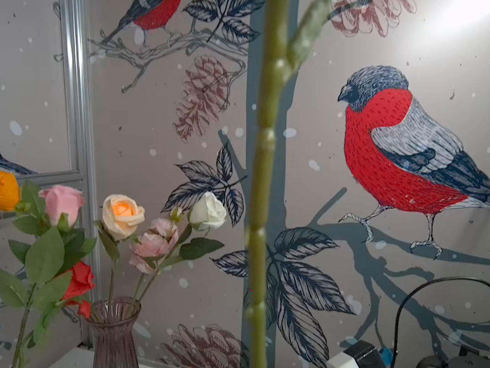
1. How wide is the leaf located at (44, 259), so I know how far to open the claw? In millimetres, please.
Looks like 43 millimetres.
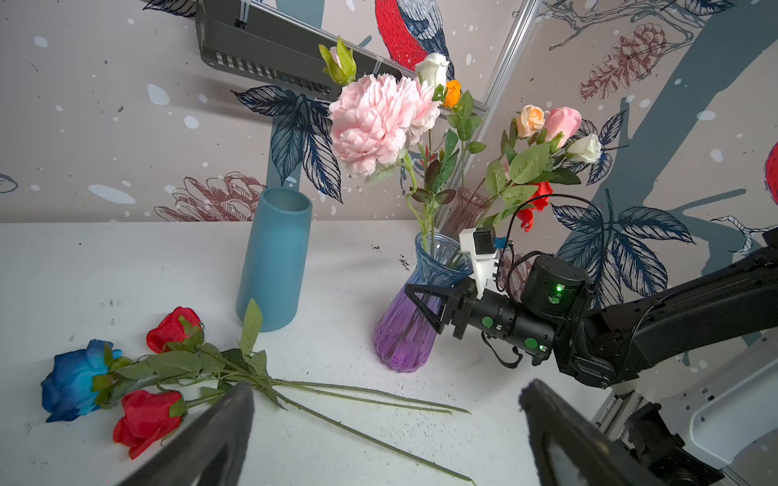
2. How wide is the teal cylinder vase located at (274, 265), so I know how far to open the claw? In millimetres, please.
Looks like 83 millimetres.
